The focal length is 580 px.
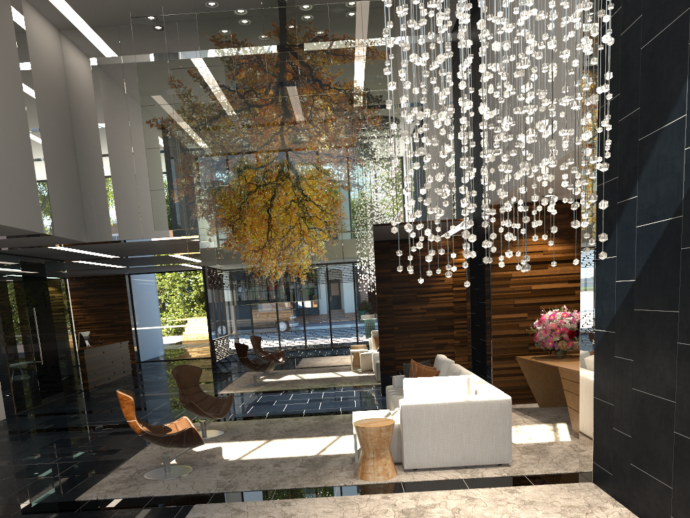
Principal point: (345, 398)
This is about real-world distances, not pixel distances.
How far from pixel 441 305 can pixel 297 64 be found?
576 centimetres

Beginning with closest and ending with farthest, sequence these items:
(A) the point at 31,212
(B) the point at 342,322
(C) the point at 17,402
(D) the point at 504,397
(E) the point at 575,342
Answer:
1. (D) the point at 504,397
2. (E) the point at 575,342
3. (A) the point at 31,212
4. (B) the point at 342,322
5. (C) the point at 17,402

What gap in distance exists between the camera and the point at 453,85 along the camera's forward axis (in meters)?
8.93

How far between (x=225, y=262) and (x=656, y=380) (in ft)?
20.8

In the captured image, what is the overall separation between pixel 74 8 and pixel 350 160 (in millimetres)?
4466

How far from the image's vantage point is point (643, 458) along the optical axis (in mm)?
4047

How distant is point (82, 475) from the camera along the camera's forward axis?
616 centimetres

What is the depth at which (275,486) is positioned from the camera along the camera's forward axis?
5.36m

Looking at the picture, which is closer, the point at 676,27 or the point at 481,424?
the point at 676,27

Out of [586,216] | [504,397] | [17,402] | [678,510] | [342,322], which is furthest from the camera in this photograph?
[17,402]

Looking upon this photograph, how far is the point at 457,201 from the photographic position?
9233 mm

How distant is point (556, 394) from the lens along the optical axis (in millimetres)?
8010

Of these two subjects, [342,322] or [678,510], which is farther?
[342,322]

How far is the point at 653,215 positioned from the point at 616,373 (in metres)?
1.19

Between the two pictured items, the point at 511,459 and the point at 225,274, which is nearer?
the point at 511,459

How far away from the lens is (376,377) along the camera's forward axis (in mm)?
9729

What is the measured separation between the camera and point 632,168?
3.97 meters

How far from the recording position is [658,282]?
3721 millimetres

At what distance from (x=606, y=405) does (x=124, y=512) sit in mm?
4071

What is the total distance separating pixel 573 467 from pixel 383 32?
3.92 m

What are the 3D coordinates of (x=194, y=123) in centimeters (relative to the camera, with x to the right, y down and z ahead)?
(-212, -388, 819)

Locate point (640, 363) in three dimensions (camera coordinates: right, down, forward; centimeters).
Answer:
(204, -24, 402)

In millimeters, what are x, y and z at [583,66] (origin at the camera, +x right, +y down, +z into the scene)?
(1911, -2663, 4662)
